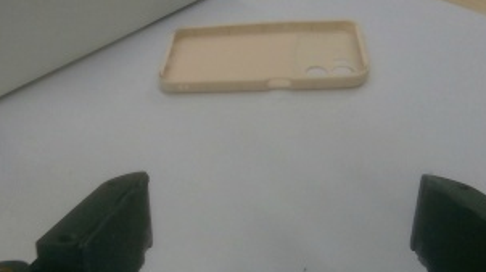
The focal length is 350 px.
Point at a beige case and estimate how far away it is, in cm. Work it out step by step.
Location: (263, 57)
Edge pixels: (167, 59), (366, 53)
Span in the image = √((366 − 167)² + (59 − 53)²) = 199 px
Real span ≈ 16.6 cm
Distance = focal length × real span / span in the image = 350 × 16.6 / 199 = 29.2 cm
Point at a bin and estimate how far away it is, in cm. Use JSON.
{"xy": [29, 23], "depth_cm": 27.1}
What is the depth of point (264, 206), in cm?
21.1
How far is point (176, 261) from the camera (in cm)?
19.5
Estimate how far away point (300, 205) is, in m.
0.209
